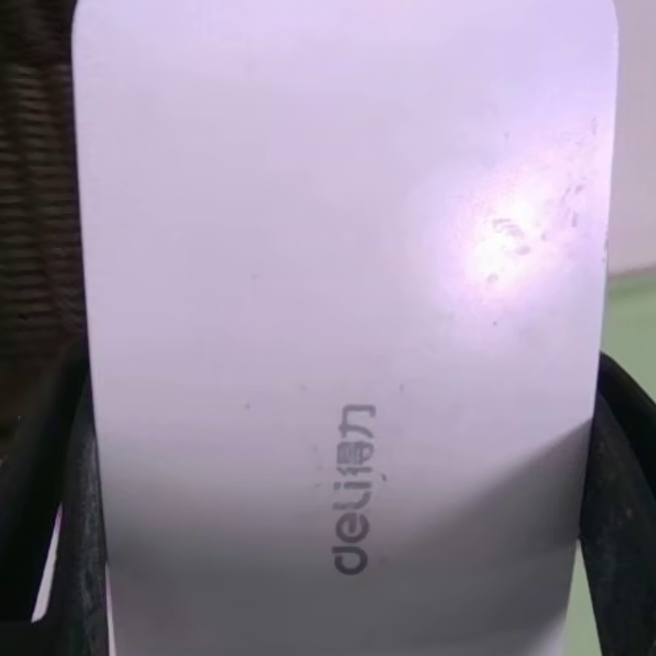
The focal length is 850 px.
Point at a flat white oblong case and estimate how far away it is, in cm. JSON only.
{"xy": [339, 304], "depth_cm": 11.0}
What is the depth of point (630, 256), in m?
0.379
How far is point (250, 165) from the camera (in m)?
0.105
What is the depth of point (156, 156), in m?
0.105
